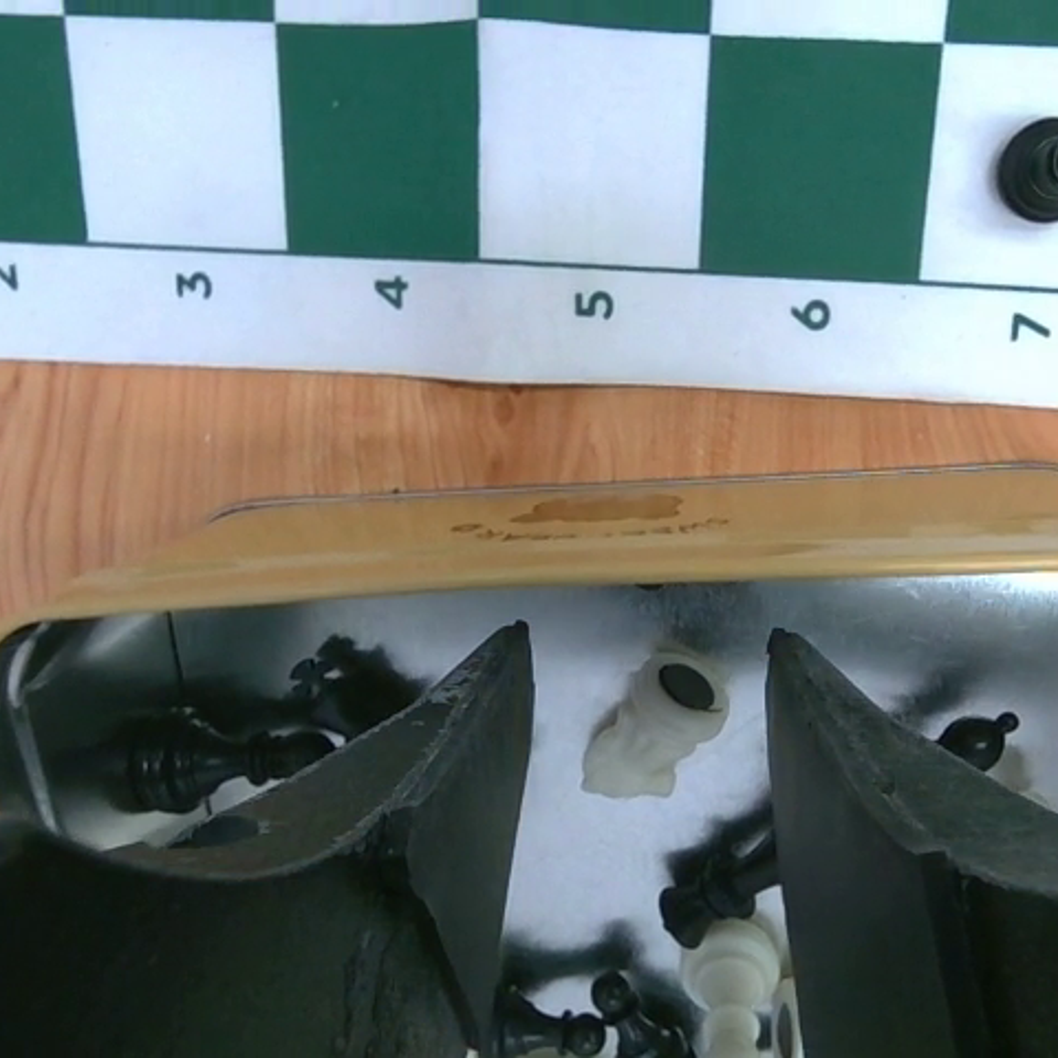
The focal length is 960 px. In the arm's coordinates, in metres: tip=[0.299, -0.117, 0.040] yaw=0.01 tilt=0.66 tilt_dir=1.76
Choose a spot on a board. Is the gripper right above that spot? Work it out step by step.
Board: pixel (450, 188)
Going straight down, the gripper lands at: (669, 598)
Offset right in the picture ~ -0.039 m
Offset up in the picture ~ 0.071 m
Picture right, in the arm's axes = (cos(yaw), sin(yaw)) = (cos(0.01), sin(0.01)) = (1.000, 0.010)
Picture up, in the arm's axes = (-sin(yaw), cos(yaw)) = (-0.010, 1.000)
Move = offset right * picture right + offset up * picture up = -0.039 * (1.000, 0.010) + 0.071 * (-0.010, 1.000) = (-0.040, 0.071) m
Target = tip + move = (0.299, -0.117) + (-0.040, 0.071) = (0.259, -0.046) m
Distance to move = sqrt((-0.040)**2 + 0.071**2) = 0.081 m
Lined up (within 0.02 m)? 0.081 >= 0.02, so no
